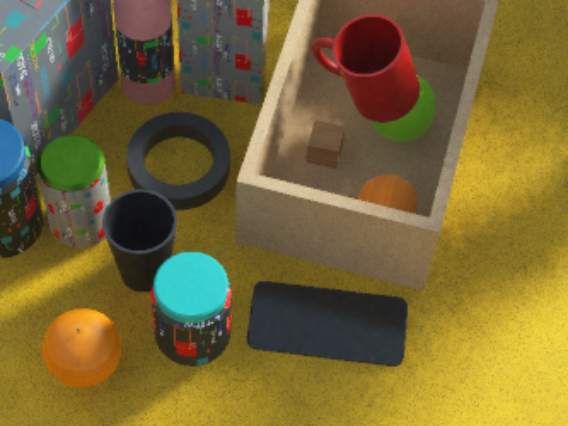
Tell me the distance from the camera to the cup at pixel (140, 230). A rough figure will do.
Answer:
1.4 meters.
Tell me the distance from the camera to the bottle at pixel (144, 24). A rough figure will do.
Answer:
1.4 meters.
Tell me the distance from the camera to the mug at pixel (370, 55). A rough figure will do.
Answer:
1.4 meters.
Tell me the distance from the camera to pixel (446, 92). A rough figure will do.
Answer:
1.5 meters.
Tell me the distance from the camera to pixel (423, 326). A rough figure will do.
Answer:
1.4 meters.
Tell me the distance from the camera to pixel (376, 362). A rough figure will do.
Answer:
1.3 meters.
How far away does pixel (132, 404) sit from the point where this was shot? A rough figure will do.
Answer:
1.3 meters.
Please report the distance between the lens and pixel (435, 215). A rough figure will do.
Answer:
1.3 meters.
